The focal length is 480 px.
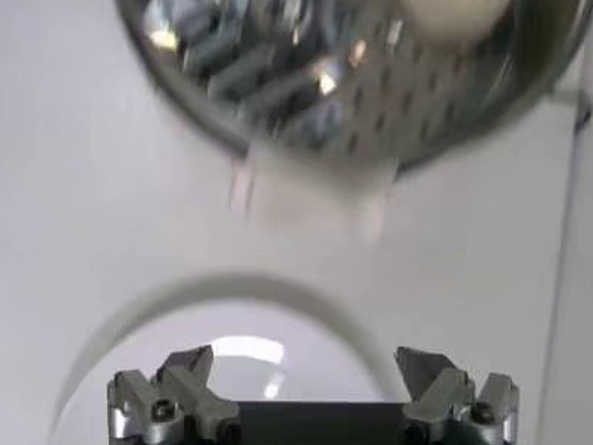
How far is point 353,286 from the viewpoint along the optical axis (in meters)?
0.470

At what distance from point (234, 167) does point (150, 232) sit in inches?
3.84

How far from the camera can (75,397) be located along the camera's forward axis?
0.395m

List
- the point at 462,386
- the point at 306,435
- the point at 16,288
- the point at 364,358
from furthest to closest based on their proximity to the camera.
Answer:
the point at 364,358 → the point at 16,288 → the point at 462,386 → the point at 306,435

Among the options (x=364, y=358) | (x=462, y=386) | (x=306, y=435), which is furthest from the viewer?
(x=364, y=358)

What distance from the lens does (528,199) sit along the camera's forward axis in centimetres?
51.1

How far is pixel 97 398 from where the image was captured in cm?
40.2

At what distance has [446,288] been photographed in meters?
0.488

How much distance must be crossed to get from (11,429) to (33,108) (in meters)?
0.283

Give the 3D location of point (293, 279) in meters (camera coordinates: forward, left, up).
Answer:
(0.458, 0.003, -0.054)

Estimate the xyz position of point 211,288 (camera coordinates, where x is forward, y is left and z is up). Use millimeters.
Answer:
(443, 79, -61)

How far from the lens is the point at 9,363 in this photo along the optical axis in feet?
1.335

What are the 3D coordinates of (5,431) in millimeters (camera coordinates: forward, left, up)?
(402, 254, -181)

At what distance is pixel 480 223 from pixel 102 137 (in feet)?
1.240

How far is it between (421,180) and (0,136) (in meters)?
0.394

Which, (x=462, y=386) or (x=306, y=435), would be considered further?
(x=462, y=386)

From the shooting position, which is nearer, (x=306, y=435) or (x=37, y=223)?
(x=306, y=435)

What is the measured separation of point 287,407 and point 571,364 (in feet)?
1.526

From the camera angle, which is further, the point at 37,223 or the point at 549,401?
the point at 549,401

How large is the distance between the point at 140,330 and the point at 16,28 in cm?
29.1

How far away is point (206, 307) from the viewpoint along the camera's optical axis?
0.438m

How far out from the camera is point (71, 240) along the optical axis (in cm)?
42.3

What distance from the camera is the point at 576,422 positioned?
50.4cm
